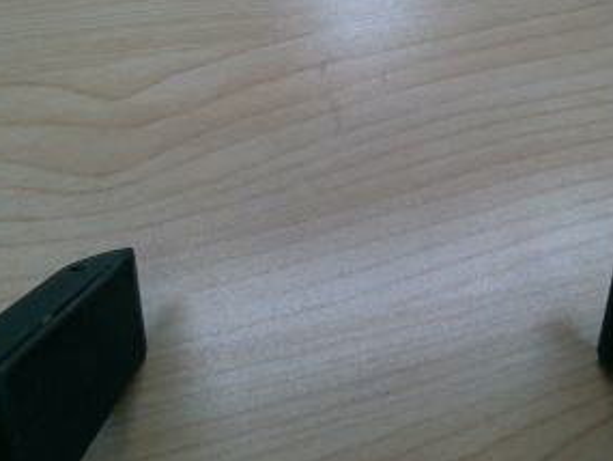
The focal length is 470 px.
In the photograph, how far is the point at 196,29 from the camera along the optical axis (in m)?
0.140

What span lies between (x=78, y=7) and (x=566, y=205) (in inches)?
5.93

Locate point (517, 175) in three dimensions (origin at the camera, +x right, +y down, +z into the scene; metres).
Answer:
(0.052, -0.014, 0.113)

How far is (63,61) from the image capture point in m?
0.136

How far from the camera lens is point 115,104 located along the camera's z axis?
12.8 cm

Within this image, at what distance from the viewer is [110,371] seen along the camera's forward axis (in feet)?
0.247

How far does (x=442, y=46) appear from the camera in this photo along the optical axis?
0.133 meters

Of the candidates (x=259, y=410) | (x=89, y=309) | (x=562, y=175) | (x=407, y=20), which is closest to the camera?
(x=89, y=309)

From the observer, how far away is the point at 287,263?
0.345ft

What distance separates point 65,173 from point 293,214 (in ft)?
0.191

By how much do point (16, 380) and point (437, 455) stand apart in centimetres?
7.1

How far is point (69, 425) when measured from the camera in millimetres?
66

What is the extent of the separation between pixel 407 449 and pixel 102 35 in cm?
13.7

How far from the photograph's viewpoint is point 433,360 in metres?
0.094

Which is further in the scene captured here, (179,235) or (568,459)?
(179,235)

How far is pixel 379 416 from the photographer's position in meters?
0.090

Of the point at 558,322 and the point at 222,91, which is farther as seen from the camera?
the point at 222,91

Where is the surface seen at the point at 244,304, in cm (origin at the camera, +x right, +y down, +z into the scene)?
(-1.3, 1.6, 10.1)

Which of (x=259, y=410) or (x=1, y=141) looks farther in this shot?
(x=1, y=141)

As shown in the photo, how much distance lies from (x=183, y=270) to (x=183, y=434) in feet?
0.112

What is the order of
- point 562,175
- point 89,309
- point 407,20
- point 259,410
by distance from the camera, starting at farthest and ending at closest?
1. point 407,20
2. point 562,175
3. point 259,410
4. point 89,309

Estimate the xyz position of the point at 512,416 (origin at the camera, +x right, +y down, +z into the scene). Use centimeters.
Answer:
(4.0, 3.6, 8.9)

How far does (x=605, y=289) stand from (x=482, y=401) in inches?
1.51
